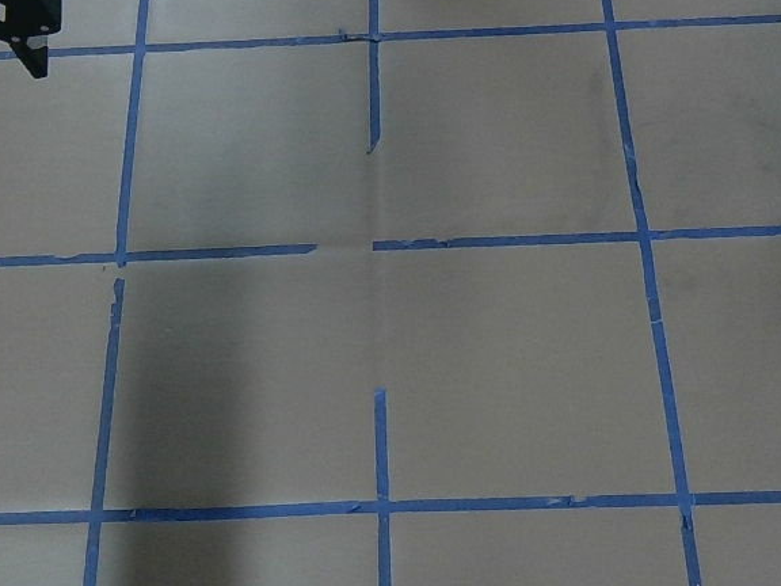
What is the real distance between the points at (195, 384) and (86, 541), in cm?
15.8
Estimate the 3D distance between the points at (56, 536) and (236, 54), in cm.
50.1
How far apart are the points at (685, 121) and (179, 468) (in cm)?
57.5
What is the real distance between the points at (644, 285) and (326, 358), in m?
0.295
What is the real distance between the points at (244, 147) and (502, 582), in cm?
47.1
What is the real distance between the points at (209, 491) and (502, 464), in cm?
24.7
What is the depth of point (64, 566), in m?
0.779
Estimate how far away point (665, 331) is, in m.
0.834
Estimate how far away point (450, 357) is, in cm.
83.3
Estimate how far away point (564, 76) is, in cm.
94.7
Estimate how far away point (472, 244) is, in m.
0.877
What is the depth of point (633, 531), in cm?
76.8
